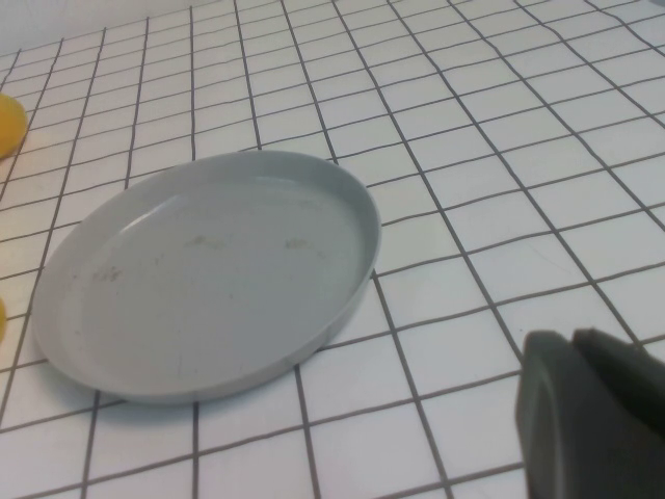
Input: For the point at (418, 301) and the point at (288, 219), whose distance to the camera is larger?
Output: the point at (288, 219)
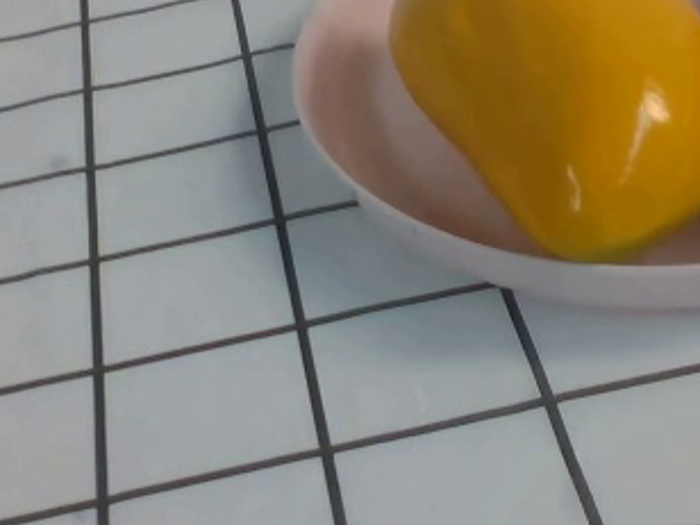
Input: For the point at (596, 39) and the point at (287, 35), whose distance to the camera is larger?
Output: the point at (287, 35)
